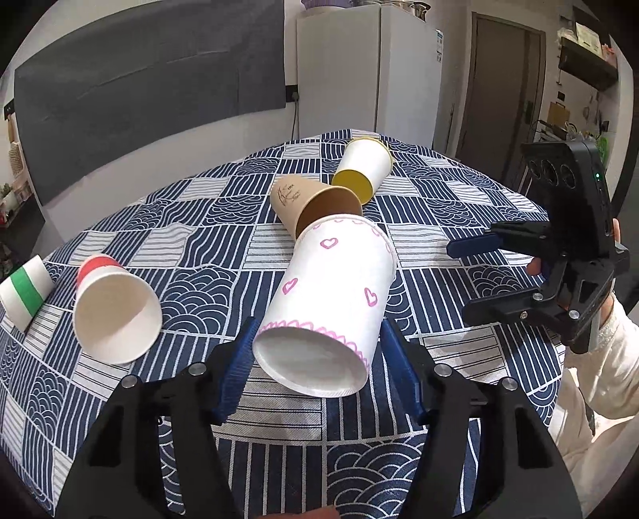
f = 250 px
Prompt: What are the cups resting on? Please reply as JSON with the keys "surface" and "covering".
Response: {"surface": "table", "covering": "blue and white patterned cloth"}

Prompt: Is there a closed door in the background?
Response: Yes, there is.

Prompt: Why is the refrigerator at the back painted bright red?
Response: The refrigerator at the back is actually white, not red.

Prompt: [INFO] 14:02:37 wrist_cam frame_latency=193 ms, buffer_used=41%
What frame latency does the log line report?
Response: The log line reports a frame latency of 193 ms.

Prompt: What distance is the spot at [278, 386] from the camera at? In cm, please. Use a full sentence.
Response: Relative to the camera, the spot at [278, 386] sits at a depth of 14.1 centimeters.

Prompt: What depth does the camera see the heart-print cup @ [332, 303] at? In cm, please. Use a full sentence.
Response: The depth of the heart-print cup @ [332, 303] is 10.3 centimeters.

